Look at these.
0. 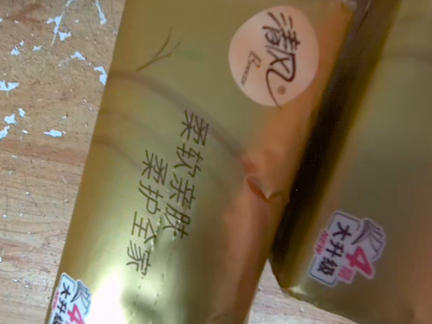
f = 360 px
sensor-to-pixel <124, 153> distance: 5.3 in.
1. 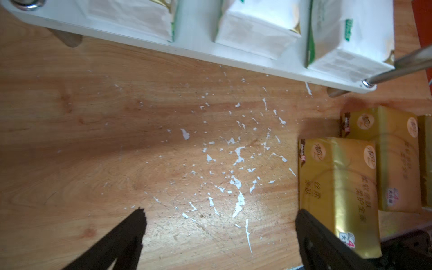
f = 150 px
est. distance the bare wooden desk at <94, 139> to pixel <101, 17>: 5.6 in.
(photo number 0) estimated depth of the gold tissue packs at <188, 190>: 5.1 in.
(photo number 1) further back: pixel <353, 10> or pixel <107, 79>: Pixel <107, 79>.
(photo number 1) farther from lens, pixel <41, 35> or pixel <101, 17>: Pixel <41, 35>.
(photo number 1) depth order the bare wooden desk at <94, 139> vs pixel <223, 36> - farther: The bare wooden desk at <94, 139>.
